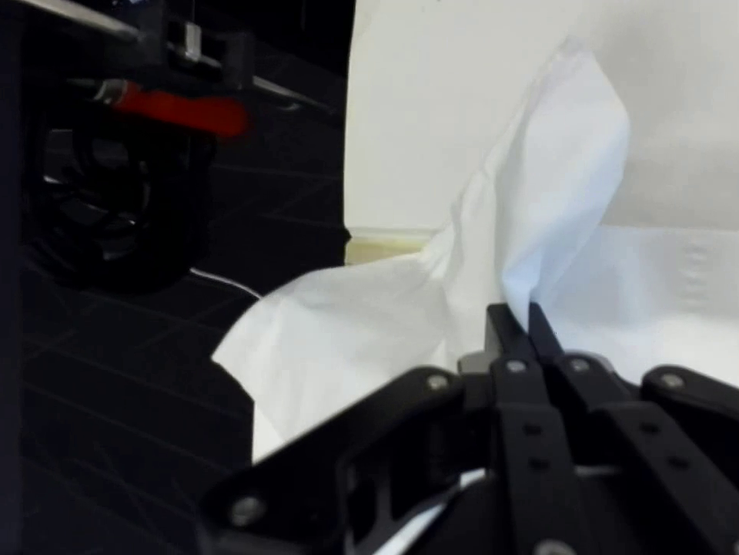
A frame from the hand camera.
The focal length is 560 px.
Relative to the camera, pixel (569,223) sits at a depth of 6.0 inches.
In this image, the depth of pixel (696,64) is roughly 6.6 inches.
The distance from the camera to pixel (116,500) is 65.9 inches.
